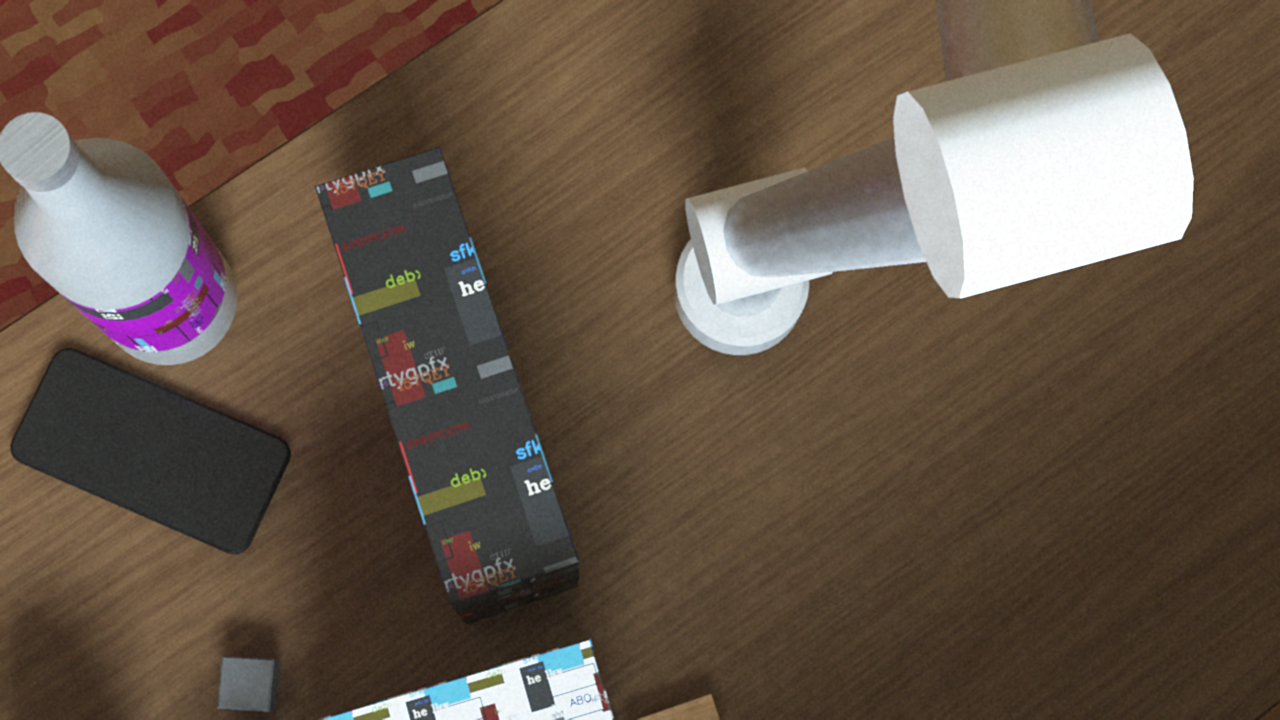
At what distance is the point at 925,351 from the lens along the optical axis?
1.19 metres

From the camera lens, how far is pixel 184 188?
6.203 ft

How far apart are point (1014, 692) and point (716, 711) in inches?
6.54

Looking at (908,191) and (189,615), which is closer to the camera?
(908,191)

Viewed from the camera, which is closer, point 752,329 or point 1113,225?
point 1113,225

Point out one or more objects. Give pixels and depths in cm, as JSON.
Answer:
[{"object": "bottle", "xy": [117, 241], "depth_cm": 96.5}, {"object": "box", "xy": [450, 386], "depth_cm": 101.2}]

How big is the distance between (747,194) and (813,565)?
23.4cm

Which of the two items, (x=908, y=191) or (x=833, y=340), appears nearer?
(x=908, y=191)

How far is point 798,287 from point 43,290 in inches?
37.15

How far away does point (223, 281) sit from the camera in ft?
3.72

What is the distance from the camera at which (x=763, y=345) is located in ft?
3.81

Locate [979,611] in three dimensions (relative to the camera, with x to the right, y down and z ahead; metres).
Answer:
(0.187, 0.139, 1.161)

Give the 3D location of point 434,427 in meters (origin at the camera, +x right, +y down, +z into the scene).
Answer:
(-0.098, 0.032, 1.008)

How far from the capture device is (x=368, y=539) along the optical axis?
115.8 centimetres

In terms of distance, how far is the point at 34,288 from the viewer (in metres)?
1.87

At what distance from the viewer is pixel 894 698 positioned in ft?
3.78

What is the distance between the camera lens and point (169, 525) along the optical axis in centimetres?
114.8

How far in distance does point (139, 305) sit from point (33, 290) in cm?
89.2
